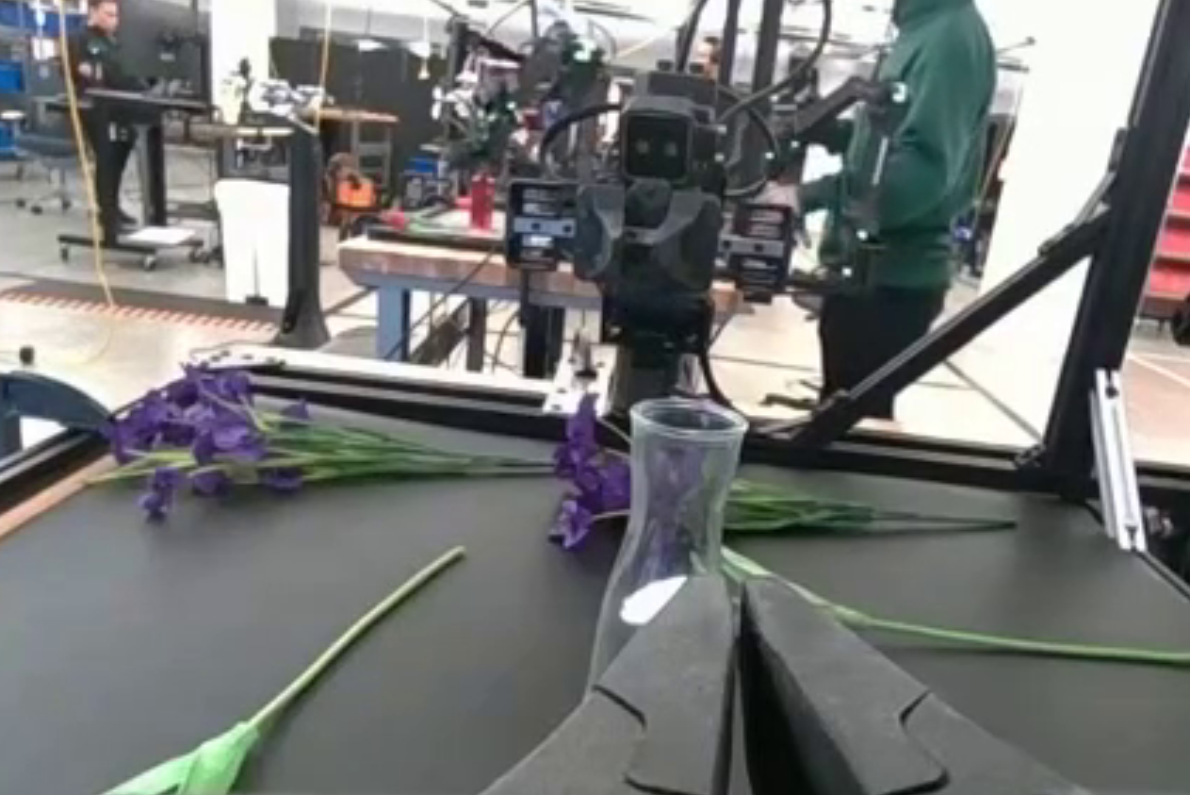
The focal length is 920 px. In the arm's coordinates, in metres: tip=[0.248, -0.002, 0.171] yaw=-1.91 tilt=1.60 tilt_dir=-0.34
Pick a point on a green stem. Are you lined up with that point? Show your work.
Green stem: pixel (422, 578)
Where the gripper would land if lowered straight down: below the image
Offset right in the image ≈ -0.126 m
Offset up in the image ≈ 0.370 m
Image right, in the arm's axes = (cos(yaw), sin(yaw)) = (cos(-1.91), sin(-1.91)) = (-0.333, -0.943)
Image up, in the arm's axes = (-sin(yaw), cos(yaw)) = (0.943, -0.333)
Move = offset right * image right + offset up * image up = -0.126 * (-0.333, -0.943) + 0.370 * (0.943, -0.333) = (0.391, -0.004) m
Goal = tip + move = (0.248, -0.002) + (0.391, -0.004) = (0.639, -0.006) m
Length of the move = sqrt(0.391^2 + (-0.004)^2) = 0.391 m
Lined up (within 0.02 m)? 0.391 >= 0.02, so no
